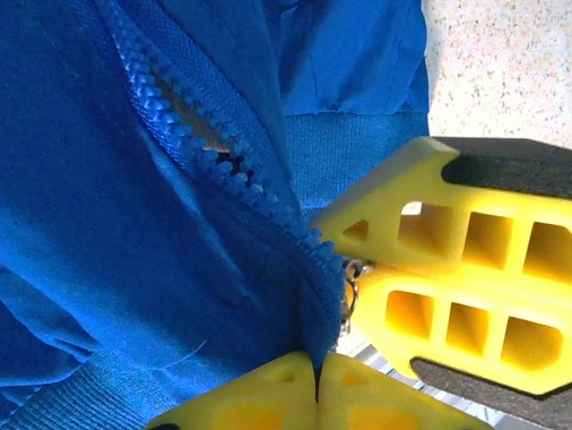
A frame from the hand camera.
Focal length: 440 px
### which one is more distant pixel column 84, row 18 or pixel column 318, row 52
pixel column 318, row 52

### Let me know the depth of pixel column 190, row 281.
10.6 centimetres

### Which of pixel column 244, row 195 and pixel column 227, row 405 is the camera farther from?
pixel column 244, row 195

